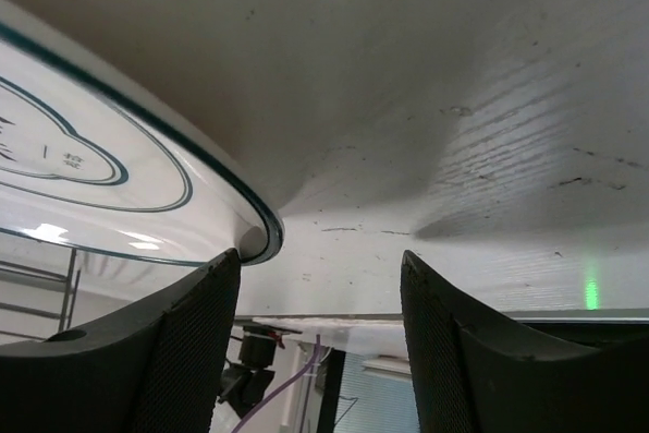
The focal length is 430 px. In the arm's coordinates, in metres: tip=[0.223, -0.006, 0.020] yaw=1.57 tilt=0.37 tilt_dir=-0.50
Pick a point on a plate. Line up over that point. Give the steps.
Plate: at (94, 173)
Where the gripper would land: (327, 220)
Gap right in the picture ≈ -0.072 m
Gap up in the picture ≈ 0.026 m
Picture right, in the arm's axes = (cos(yaw), sin(yaw)) = (cos(1.57), sin(1.57)) = (0.001, 1.000)
Picture up, in the arm's axes = (-sin(yaw), cos(yaw)) = (-1.000, 0.001)
Move = gap right × picture right + gap up × picture up = -0.072 × (0.001, 1.000) + 0.026 × (-1.000, 0.001) = (-0.026, -0.072) m
Target = tip + move = (0.223, -0.006) + (-0.026, -0.072) = (0.197, -0.078) m
Distance to move = √((-0.026)² + (-0.072)²) = 0.077 m
Lined up before the move (within 0.02 m)? 0.077 ≥ 0.02, so no
